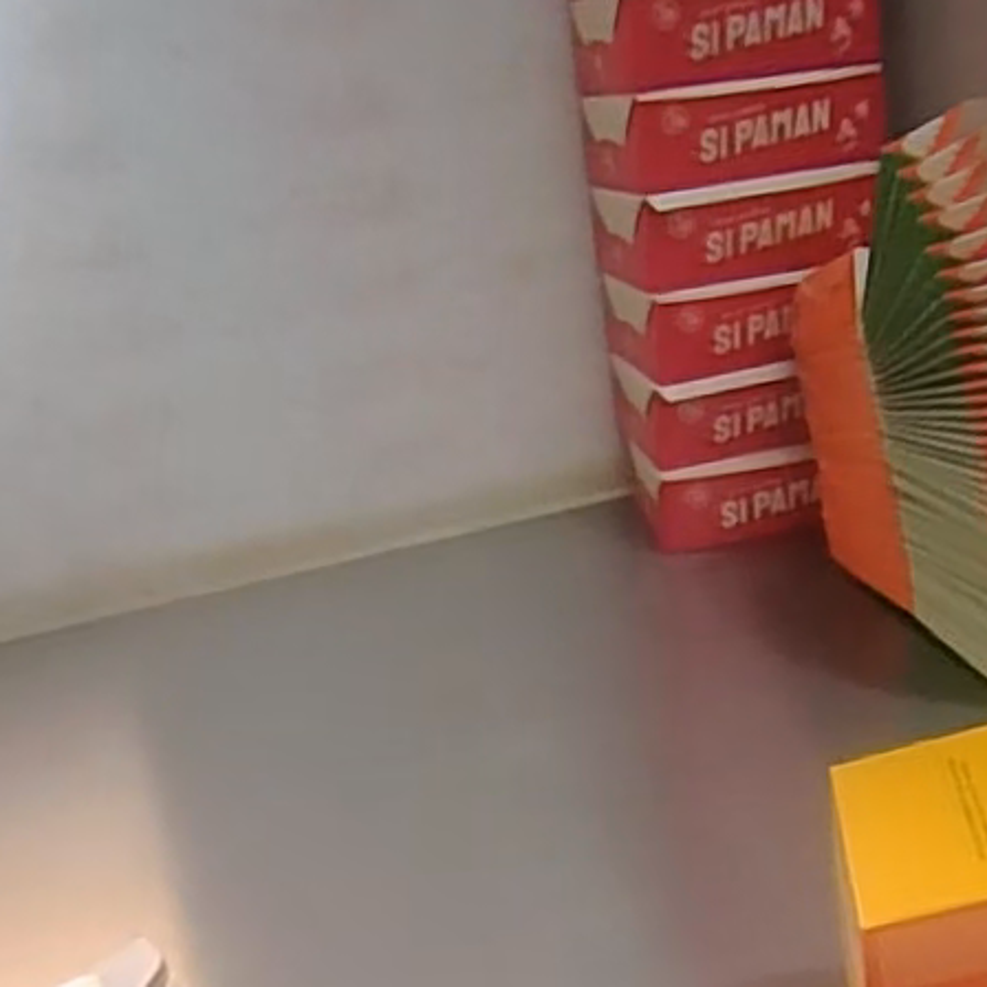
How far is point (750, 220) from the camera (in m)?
0.896
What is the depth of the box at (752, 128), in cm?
90.4
